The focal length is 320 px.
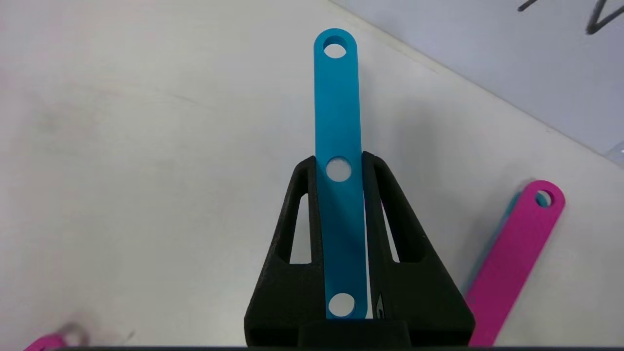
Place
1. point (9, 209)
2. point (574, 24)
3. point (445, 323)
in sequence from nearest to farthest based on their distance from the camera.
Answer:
point (445, 323) < point (574, 24) < point (9, 209)

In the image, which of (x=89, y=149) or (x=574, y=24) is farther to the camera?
(x=89, y=149)

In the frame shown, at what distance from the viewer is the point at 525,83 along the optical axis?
0.571 feet

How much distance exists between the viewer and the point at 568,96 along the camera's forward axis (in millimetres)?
167

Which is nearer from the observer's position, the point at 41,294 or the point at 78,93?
the point at 41,294

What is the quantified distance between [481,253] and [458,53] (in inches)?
4.46

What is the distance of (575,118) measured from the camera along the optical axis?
0.171 metres

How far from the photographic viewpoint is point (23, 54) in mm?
203

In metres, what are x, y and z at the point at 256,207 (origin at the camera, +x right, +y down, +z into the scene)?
(-0.032, 0.015, 0.177)

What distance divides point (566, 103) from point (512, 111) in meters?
0.025

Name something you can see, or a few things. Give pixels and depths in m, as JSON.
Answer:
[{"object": "spare pink strip", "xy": [516, 253], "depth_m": 0.155}]

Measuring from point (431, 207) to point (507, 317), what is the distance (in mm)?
66

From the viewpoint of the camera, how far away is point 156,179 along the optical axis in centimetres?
18.3

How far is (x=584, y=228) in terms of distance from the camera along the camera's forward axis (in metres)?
0.168

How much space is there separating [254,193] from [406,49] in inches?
4.97

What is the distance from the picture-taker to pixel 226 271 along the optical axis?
0.170 meters

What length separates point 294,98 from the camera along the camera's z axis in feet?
0.622

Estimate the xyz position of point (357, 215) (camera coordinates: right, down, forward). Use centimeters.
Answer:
(1.7, 1.4, 12.8)
